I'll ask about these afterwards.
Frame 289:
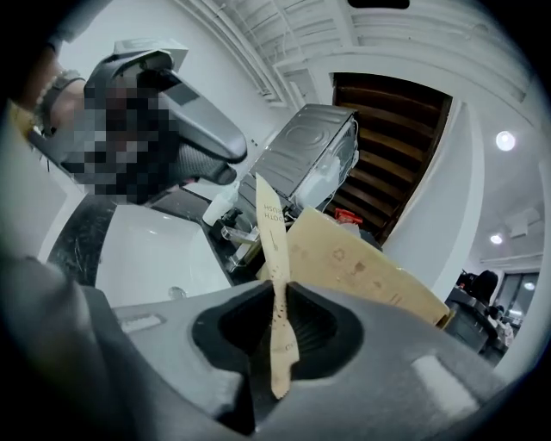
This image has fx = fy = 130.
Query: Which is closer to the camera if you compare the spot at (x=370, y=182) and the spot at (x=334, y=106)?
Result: the spot at (x=334, y=106)
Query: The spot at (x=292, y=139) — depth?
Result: 898 mm
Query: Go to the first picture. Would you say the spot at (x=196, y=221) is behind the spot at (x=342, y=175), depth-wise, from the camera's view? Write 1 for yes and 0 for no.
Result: 0
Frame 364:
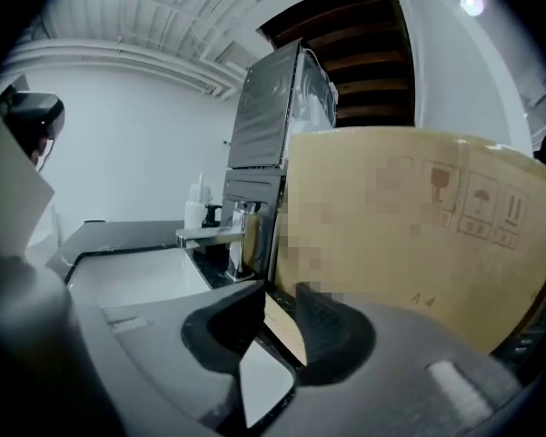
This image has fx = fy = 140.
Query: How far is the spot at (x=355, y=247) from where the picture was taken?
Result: 175 mm
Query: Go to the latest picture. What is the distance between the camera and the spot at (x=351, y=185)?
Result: 165 mm
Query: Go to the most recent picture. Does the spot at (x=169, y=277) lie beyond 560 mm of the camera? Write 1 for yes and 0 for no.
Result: 0
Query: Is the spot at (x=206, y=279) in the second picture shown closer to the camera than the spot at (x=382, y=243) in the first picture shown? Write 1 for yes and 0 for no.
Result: 1
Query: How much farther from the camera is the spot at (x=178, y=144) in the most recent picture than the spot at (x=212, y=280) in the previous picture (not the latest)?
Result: 1428 mm
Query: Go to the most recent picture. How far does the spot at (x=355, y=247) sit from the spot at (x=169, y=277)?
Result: 478 mm
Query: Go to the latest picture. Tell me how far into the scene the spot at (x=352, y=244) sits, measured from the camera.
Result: 178 mm
